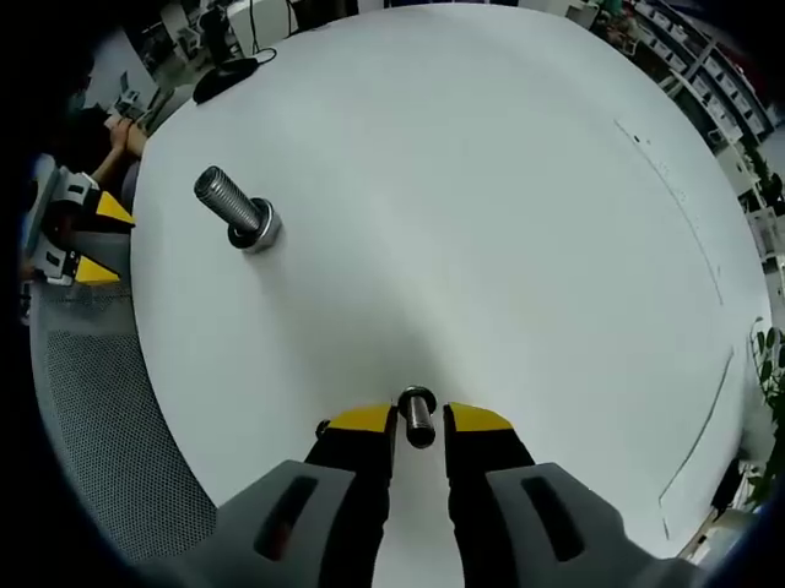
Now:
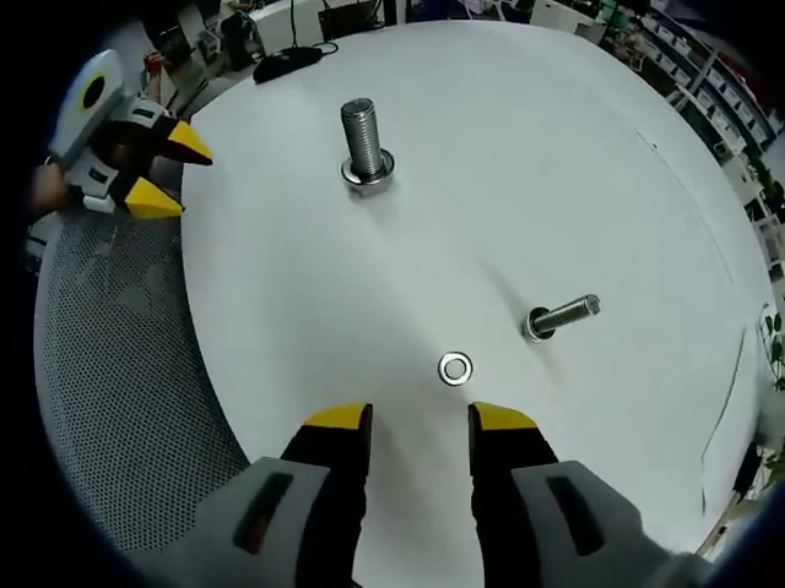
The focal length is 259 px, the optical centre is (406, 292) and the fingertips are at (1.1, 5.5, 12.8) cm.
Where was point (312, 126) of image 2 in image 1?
[246, 149]
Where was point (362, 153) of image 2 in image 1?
[236, 215]
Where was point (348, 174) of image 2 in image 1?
[236, 232]
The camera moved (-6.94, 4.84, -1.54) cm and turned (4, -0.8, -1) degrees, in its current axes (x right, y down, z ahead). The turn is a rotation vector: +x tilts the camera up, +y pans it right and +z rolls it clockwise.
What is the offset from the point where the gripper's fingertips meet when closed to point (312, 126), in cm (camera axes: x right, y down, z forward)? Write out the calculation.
Same point in image 1: (246, 149)
Lens distortion: too large to triangulate
Estimated depth ~ 20.2 cm
Right of the camera ~ -9.2 cm
Down from the camera ~ -16.1 cm
Offset = (right, down, depth) - fingertips = (-9.2, -16.1, 20.2) - (1.1, 5.5, 12.8) = (-10.3, -21.6, 7.4) cm
If I closed now, would that point be between the fingertips? no
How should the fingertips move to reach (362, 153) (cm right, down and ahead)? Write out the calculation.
Same point in image 1: (236, 215)
Lens distortion: too large to triangulate
Estimated depth ~ 14.1 cm
Right of the camera ~ -2.7 cm
Down from the camera ~ -8.5 cm
Offset = (right, down, depth) - fingertips = (-2.7, -8.5, 14.1) - (1.1, 5.5, 12.8) = (-3.8, -14.0, 1.3) cm
If I closed now, would that point be between the fingertips? no
